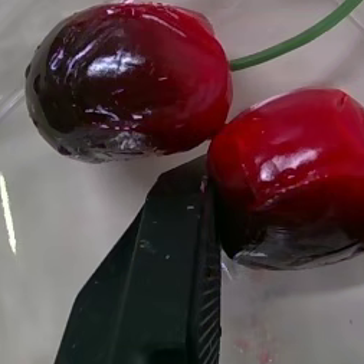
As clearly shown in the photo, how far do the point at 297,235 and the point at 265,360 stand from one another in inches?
1.52

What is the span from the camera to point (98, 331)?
0.214 feet

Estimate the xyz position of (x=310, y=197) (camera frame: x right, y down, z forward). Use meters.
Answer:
(0.017, 0.002, 0.075)

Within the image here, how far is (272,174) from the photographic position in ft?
0.25

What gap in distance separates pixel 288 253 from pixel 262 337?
0.03 metres

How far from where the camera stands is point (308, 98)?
8.0 centimetres

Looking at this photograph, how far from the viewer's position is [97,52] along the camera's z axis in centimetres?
8.2

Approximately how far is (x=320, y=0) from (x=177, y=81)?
3.9 cm

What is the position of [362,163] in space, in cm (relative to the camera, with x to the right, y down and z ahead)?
(2.5, -0.3, 7.5)

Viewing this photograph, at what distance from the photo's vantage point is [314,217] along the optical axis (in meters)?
0.08

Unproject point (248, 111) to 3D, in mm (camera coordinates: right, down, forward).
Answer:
(10, -11, 85)

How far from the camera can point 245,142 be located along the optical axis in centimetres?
8.0

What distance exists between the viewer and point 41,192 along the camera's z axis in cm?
11.2

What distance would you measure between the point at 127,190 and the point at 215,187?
0.096ft

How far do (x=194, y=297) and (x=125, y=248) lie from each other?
0.59 inches

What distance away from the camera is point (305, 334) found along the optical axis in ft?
0.35

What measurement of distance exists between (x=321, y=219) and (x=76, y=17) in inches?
1.85

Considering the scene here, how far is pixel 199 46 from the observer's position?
8.4cm
